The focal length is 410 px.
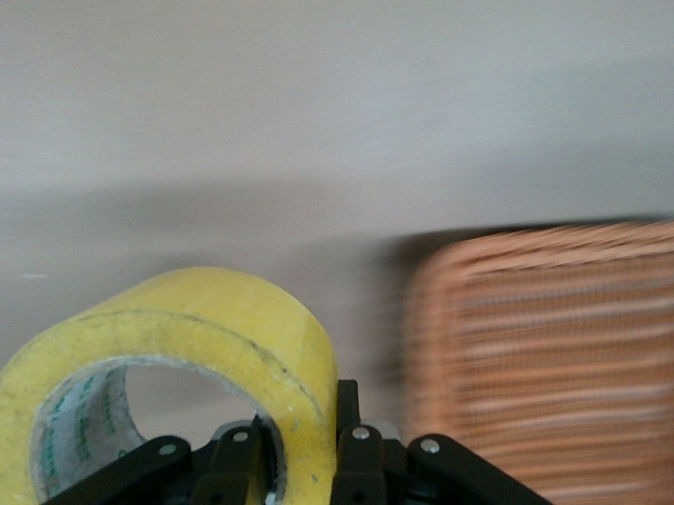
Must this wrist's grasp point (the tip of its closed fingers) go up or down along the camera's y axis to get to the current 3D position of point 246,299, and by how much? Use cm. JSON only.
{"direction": "up", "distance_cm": 4.5}

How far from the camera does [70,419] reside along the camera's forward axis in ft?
0.431

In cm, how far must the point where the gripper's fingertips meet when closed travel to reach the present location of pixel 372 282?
11.8

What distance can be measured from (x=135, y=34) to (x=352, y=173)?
0.482ft

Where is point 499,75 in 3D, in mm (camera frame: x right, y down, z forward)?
(98, -110, 249)

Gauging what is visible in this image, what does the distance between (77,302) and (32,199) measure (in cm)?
6.9

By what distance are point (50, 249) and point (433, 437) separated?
0.255m

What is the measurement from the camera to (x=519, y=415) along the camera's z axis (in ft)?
0.992

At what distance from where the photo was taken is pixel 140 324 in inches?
4.22

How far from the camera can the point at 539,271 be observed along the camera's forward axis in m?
0.278

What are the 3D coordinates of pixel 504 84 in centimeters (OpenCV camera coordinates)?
(10.2, -10.5, 25.0)

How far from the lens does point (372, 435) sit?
116mm

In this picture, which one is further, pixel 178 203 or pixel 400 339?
pixel 400 339

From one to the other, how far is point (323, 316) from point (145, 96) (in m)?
0.173

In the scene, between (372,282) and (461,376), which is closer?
(372,282)

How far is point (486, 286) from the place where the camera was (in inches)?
10.86

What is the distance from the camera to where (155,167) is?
0.807 feet

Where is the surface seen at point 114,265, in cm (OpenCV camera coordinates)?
(-14.3, 0.7, 25.7)

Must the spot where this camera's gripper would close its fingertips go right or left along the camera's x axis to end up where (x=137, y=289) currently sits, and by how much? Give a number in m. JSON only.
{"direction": "left", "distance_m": 0.056}

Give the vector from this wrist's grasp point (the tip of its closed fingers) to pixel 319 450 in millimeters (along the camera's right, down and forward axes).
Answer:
(5, -2, -46)

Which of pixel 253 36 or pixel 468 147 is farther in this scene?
pixel 468 147

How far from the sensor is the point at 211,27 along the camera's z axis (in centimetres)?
23.1

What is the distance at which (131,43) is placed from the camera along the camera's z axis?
0.754 ft

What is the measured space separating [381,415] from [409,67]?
232mm

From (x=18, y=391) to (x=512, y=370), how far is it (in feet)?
0.933
